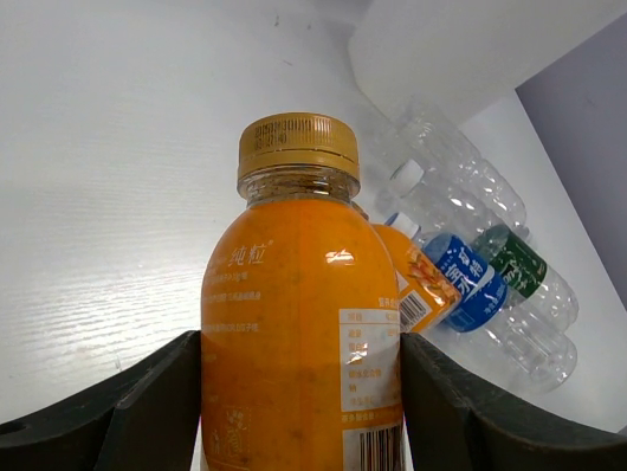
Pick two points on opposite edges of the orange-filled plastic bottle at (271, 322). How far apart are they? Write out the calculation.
Real span ~ 5.5 cm
Edges: (202, 322), (398, 322)
Span in the image = 398 - 202 = 196 px
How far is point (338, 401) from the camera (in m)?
0.114
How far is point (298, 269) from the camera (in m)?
0.120
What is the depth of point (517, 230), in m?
0.473
